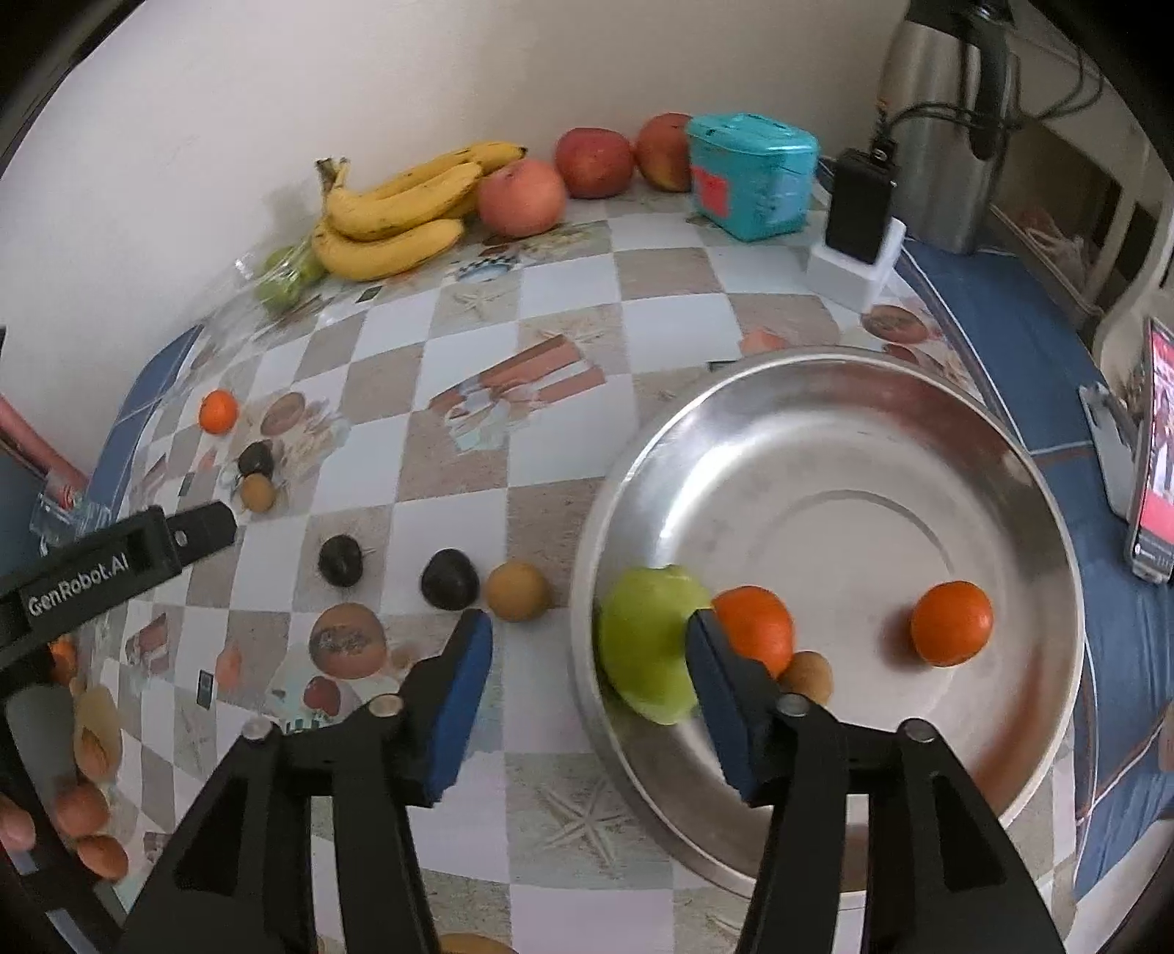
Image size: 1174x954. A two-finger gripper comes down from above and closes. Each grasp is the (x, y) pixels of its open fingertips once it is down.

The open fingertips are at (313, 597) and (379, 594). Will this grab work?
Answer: No

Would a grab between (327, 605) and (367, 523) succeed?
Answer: Yes

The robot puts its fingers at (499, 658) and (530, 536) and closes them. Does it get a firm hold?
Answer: Yes

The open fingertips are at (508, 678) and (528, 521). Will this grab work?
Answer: Yes

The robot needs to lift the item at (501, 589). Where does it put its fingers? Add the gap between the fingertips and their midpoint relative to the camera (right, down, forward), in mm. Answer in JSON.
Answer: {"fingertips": [[522, 642], [525, 553]], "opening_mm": 39, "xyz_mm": [-26, 39, 186]}

